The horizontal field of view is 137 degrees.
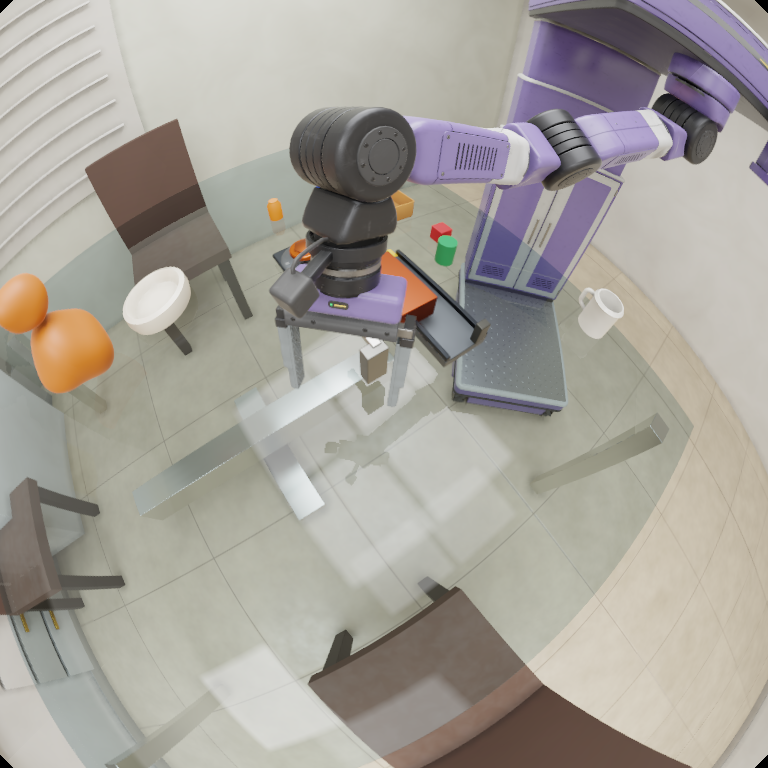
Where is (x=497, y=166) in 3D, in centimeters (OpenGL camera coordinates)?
(11.7, 22.4, -26.5)

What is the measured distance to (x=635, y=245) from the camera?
5.740ft

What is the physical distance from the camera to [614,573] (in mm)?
1038

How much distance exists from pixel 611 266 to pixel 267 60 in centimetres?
269.7

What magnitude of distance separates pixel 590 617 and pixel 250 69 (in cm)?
302.4

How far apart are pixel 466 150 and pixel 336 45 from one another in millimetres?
1829

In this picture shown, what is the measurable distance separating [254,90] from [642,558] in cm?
304.3

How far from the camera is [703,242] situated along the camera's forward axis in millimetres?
1235

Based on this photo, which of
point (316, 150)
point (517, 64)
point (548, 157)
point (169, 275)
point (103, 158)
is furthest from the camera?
point (517, 64)

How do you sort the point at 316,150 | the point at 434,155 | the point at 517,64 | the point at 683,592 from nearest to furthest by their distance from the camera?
the point at 316,150 < the point at 434,155 < the point at 683,592 < the point at 517,64

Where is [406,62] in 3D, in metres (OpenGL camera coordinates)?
(0.140, 2.006, -1.286)

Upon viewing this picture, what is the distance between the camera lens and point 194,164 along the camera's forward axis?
1204mm

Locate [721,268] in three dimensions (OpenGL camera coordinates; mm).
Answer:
(2268, 776, -1193)

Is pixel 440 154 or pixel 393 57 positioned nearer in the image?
pixel 440 154

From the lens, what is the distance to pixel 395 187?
8.08 inches

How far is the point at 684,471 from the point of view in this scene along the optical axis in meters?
1.25

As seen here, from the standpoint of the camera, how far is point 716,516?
3.629 ft

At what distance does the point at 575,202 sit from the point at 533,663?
6.144 ft

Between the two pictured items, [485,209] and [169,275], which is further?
[485,209]

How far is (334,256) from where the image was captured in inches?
9.09

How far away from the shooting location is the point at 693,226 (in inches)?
49.07

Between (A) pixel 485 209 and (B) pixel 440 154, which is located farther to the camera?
(A) pixel 485 209

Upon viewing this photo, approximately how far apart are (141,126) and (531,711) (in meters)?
2.53
